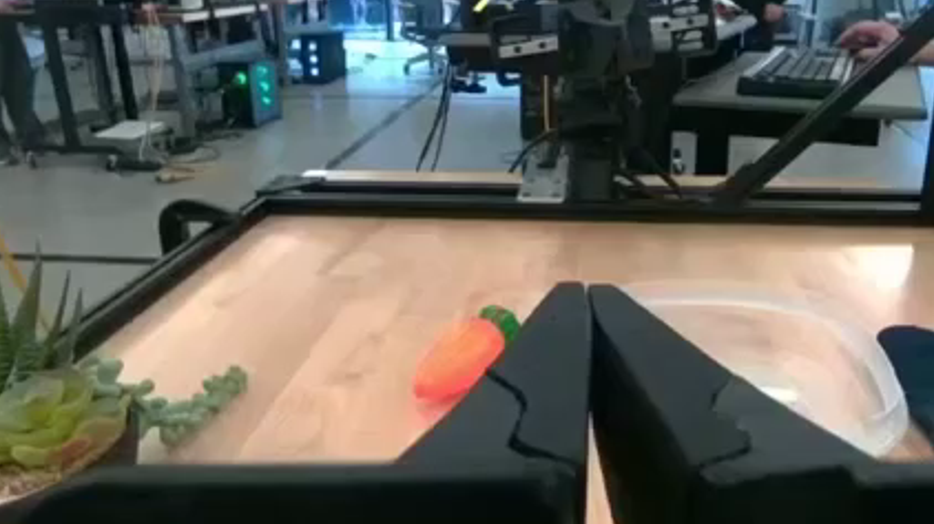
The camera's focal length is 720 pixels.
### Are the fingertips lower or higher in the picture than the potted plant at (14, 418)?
Higher.

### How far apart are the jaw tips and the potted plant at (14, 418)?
31.2 cm.

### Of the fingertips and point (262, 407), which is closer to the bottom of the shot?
Point (262, 407).

